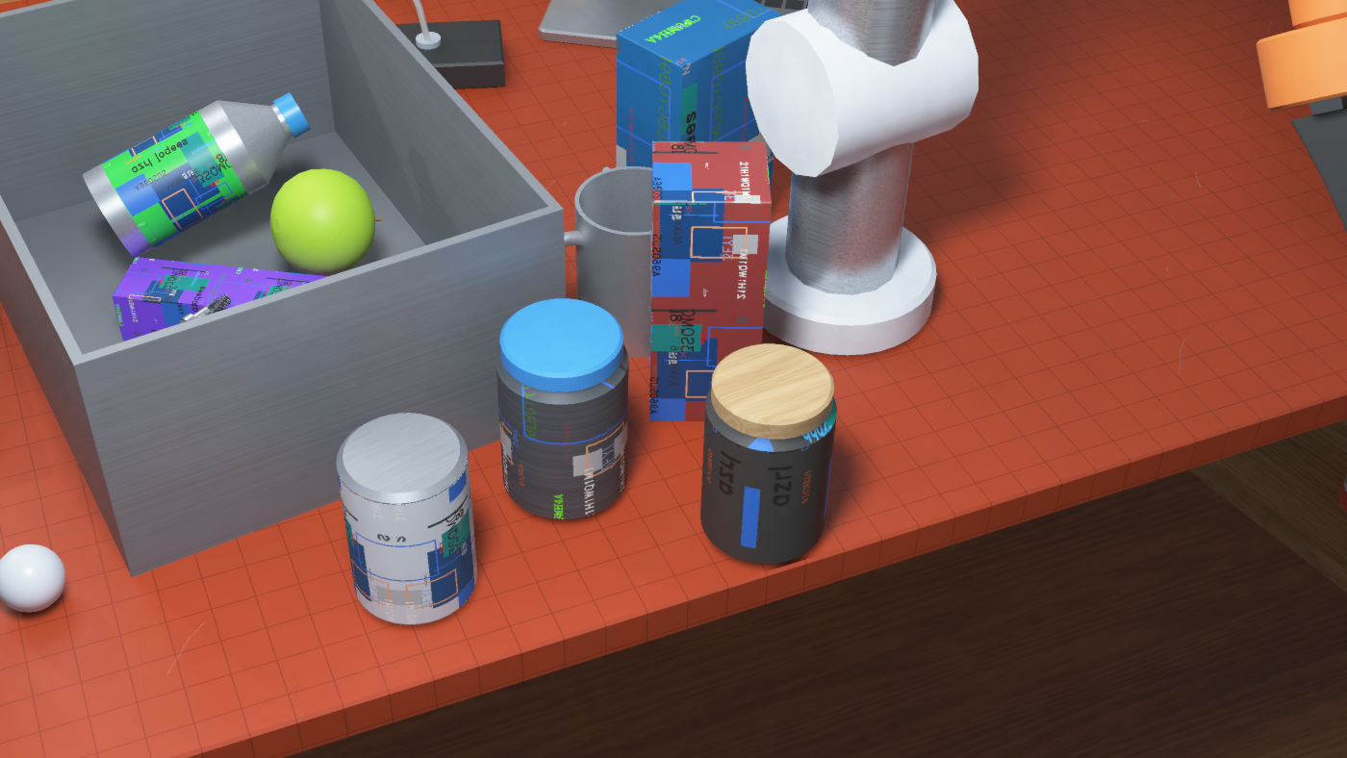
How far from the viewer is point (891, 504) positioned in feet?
3.651

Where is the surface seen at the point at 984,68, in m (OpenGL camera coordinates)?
(0.273, 0.272, -1.519)

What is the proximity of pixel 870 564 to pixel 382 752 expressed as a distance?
105.4 cm

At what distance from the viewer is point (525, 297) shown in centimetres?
108.6

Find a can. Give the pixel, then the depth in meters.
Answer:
(408, 517), 0.964 meters

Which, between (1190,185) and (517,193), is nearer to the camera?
(517,193)

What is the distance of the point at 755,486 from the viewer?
1.021 m

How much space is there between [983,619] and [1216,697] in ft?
0.952

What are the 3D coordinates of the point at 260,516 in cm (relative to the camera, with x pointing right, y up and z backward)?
(-25.7, -8.5, -107.8)

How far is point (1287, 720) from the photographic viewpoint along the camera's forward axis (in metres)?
2.060

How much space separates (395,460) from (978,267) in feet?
1.713

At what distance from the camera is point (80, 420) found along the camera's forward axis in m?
1.011

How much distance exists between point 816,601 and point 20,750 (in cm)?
134.5

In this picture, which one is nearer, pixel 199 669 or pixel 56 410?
pixel 199 669

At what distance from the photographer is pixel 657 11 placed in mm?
1559

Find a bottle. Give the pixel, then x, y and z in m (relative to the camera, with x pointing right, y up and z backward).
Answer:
(192, 169), at (-0.332, 0.144, -1.196)

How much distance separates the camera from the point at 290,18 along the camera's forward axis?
4.381ft

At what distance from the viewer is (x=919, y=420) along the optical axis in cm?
117.3

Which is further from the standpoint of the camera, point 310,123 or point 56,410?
point 310,123
